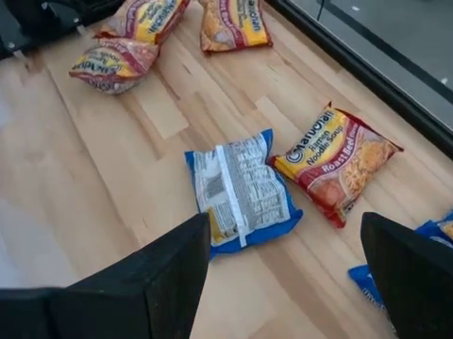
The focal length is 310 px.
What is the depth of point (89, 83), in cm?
44.6
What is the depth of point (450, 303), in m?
0.064
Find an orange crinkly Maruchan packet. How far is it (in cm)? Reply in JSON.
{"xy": [342, 152], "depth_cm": 36.9}
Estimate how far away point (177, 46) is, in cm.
51.4
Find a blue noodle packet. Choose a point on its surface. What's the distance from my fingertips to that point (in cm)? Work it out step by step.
Where the fingertips would meet: at (290, 224), depth ≈ 10.9 cm
Blue noodle packet: at (243, 196), depth ≈ 33.2 cm
Forward = object depth − fingertip depth = 33.2 − 10.9 = 22.3 cm
Right of the fingertips ≈ -2.9 cm
Down from the fingertips ≈ 0.8 cm
Distance = √(forward² + right² + down²) = √(22.3² + (-2.9)² + 0.8²) = 22.5 cm
